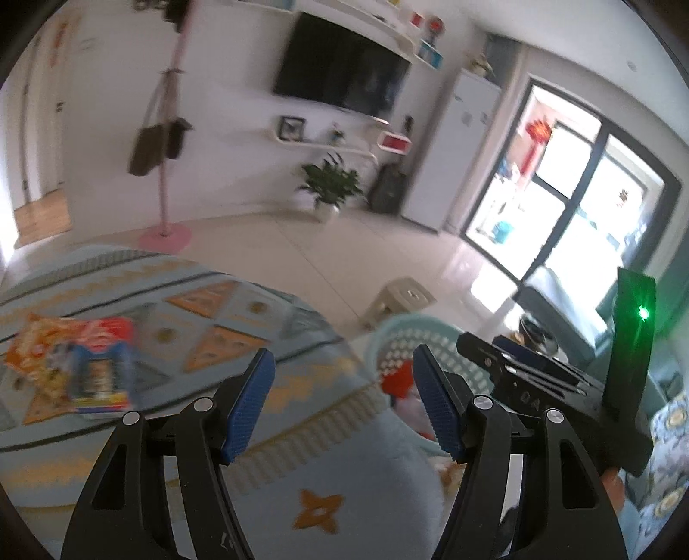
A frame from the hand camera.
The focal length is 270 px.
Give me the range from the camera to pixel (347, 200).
2.35 m
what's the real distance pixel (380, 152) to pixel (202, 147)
1.52 m
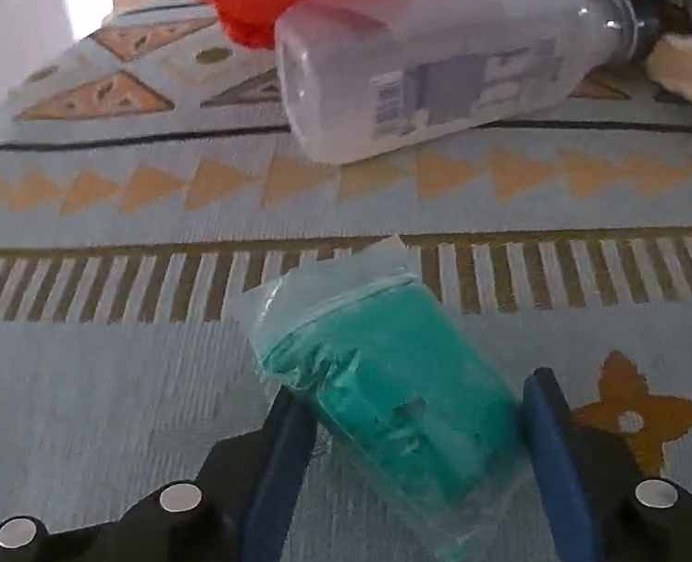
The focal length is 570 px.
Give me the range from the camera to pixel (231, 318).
0.16 m
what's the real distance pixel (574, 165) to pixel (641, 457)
0.11 m
